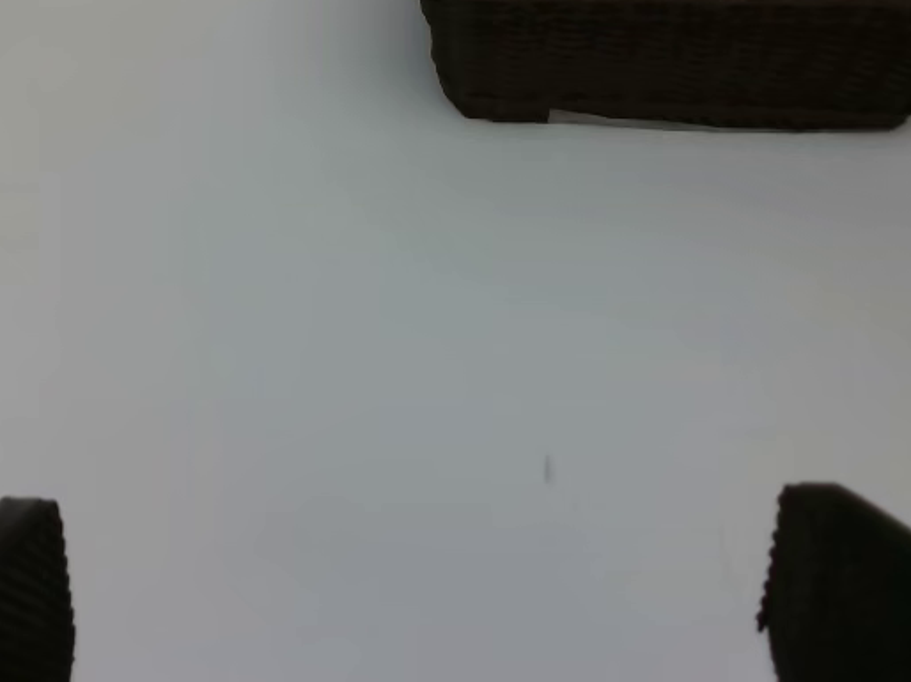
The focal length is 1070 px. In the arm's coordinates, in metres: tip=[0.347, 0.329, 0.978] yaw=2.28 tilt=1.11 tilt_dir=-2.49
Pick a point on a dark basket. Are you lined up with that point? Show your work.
Dark basket: pixel (782, 52)
Where the gripper would land if it went straight down: below the picture
Error right in the picture ≈ 0.197 m
Error up in the picture ≈ 0.328 m
Picture right, in the arm's axes = (cos(yaw), sin(yaw)) = (cos(2.28), sin(2.28)) = (-0.651, 0.759)
Picture up, in the arm's axes = (-sin(yaw), cos(yaw)) = (-0.759, -0.651)
Move = error right × picture right + error up × picture up = 0.197 × (-0.651, 0.759) + 0.328 × (-0.759, -0.651) = (-0.377, -0.064) m
New position = tip + move = (0.347, 0.329) + (-0.377, -0.064) = (-0.030, 0.265) m
Length of the move = √((-0.377)² + (-0.064)²) = 0.382 m
Lined up (within 0.02 m)? 0.382 ≥ 0.02, so no
